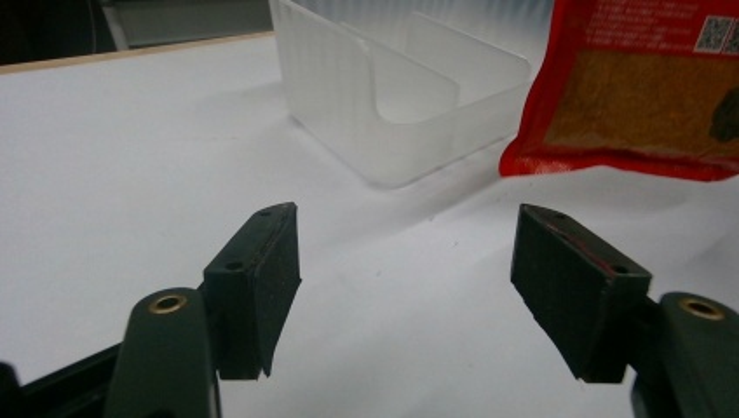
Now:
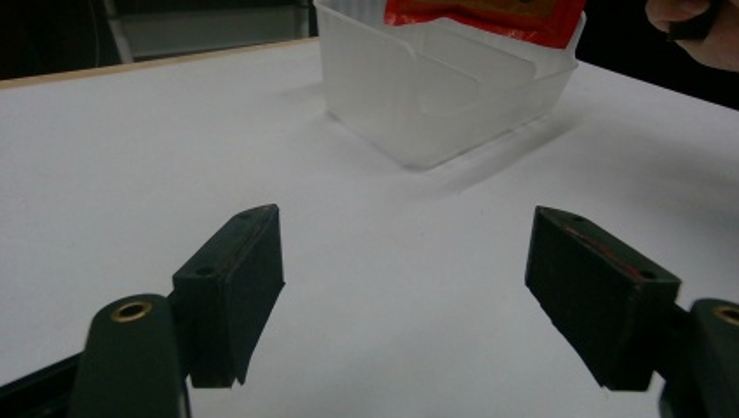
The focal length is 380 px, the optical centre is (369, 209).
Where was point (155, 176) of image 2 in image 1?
[73, 193]
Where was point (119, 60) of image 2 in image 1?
[114, 47]
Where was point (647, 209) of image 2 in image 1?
[657, 241]
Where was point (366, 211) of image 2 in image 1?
[316, 241]
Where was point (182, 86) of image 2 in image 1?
[132, 83]
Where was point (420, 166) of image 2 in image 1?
[389, 183]
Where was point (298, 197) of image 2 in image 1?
[237, 222]
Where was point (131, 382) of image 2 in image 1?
on the gripper
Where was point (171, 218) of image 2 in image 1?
[78, 248]
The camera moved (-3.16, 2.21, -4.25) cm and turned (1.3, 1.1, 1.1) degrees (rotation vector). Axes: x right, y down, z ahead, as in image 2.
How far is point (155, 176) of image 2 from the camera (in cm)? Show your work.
Same point in image 1: (73, 193)
Lens distortion: small
Corrected for the turn = (73, 193) rotated by (-1.3, -1.1, -1.1) degrees = (61, 207)
Disparity in x = 61 - 155 = -94 px
Pixels from centre = 61 - 369 = -308 px
Depth = (focal length × move right - pixels from centre × move ahead) / disparity = (380 × (-3.16) - (-308) × (-4.25)) / (-94) = (-1200.8 - 1309) / (-94) = -2509.8 / (-94) = 26.7 cm
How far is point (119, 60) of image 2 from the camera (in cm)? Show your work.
Same point in image 1: (114, 47)
Lens distortion: small
Corrected for the turn = (114, 47) rotated by (-1.3, -1.1, -1.1) degrees = (103, 60)
Disparity in x = 103 - 119 = -16 px
Pixels from centre = 103 - 369 = -266 px
Depth = (focal length × move right - pixels from centre × move ahead) / disparity = (380 × (-3.16) - (-266) × (-4.25)) / (-16) = (-1200.8 - 1130.5) / (-16) = -2331.3 / (-16) = 145.7 cm
